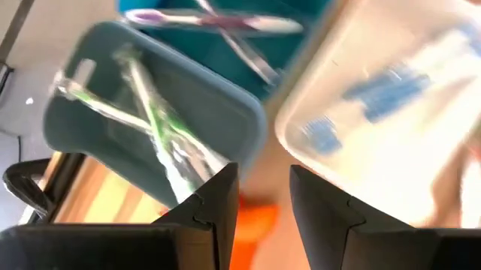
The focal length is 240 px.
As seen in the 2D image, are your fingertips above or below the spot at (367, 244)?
above

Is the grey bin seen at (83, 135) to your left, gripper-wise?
yes

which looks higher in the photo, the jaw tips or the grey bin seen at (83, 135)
the grey bin seen at (83, 135)

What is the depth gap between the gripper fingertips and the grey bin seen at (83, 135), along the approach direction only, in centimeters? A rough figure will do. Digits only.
14

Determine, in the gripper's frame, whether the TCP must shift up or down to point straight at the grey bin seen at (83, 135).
down

